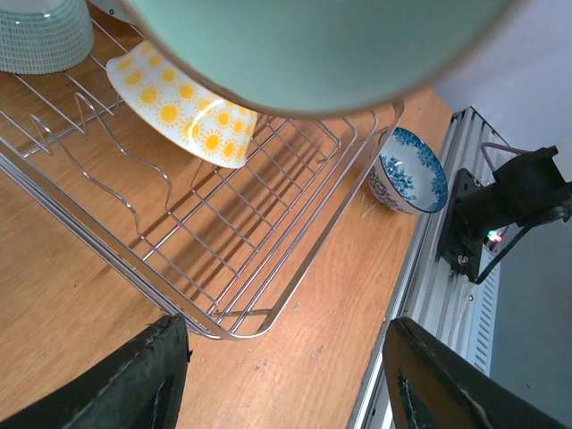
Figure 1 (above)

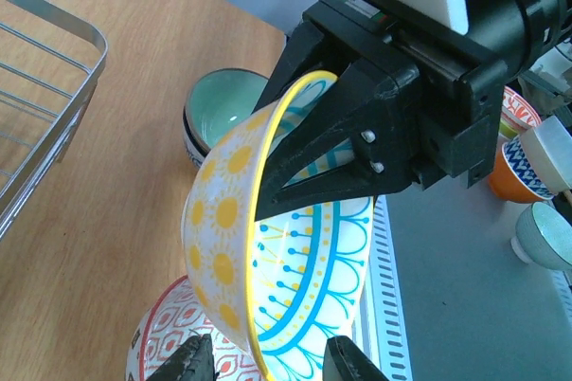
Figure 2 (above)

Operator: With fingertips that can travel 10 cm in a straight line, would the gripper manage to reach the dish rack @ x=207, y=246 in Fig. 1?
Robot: no
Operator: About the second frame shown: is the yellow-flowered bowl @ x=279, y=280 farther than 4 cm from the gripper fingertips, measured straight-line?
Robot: yes
